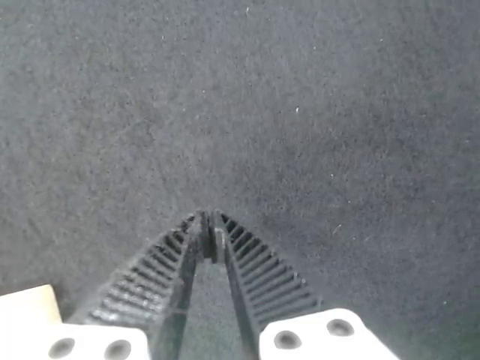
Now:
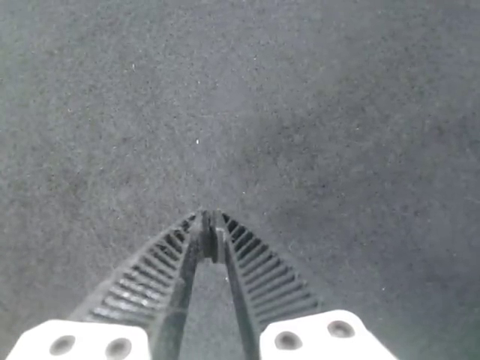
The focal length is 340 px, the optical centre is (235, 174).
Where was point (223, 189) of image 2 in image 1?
[310, 166]
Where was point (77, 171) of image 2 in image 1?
[156, 105]
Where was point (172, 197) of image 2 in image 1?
[254, 161]
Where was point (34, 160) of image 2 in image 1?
[109, 81]
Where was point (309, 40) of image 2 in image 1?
[442, 39]
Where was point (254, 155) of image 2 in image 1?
[352, 141]
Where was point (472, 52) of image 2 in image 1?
out of view
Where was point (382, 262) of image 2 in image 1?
[449, 278]
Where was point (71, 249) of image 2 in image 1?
[129, 186]
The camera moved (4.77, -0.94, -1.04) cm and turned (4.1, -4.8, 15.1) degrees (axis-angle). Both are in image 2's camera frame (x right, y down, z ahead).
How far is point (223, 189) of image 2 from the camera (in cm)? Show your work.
In image 1: (310, 166)
Lens distortion: small
Without the rotation = (310, 166) rotated by (-4.1, 4.8, -15.1) degrees = (338, 167)
Disparity in x = 338 - 223 = 115 px
Pixels from centre = 338 - 235 = 103 px
Depth = (focal length * move right - pixels from centre * move ahead) / disparity = (340 * 4.77 - 103 * (-1.04)) / 115 = (1621.8 - (-107.12)) / 115 = 1728.92 / 115 = 15.0 cm
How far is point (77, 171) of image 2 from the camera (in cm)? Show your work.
In image 1: (156, 105)
Lens distortion: small
Without the rotation = (156, 105) rotated by (-4.1, 4.8, -15.1) degrees = (174, 149)
Disparity in x = 174 - 77 = 97 px
Pixels from centre = 174 - 235 = -61 px
Depth = (focal length * move right - pixels from centre * move ahead) / disparity = (340 * 4.77 - (-61) * (-1.04)) / 97 = (1621.8 - 63.44) / 97 = 1558.36 / 97 = 16.1 cm
